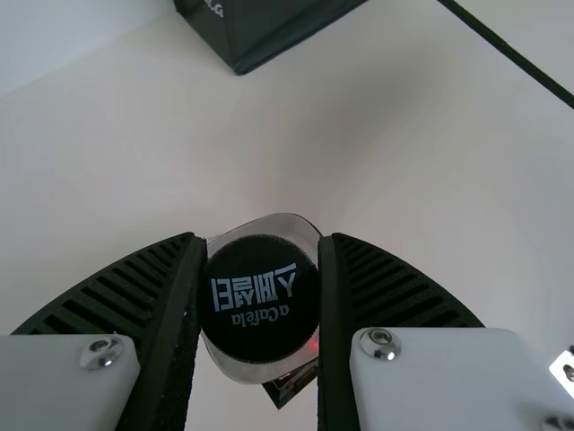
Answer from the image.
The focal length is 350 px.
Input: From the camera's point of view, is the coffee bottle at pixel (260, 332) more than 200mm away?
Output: no
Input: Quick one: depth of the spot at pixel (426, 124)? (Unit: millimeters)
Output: approximately 387mm
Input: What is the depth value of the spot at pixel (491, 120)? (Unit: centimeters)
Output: approximately 39.1cm
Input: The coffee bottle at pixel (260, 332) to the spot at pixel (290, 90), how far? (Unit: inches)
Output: approximately 13.4in
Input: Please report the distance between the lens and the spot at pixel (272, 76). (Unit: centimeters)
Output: approximately 40.5cm
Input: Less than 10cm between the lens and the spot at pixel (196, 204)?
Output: no
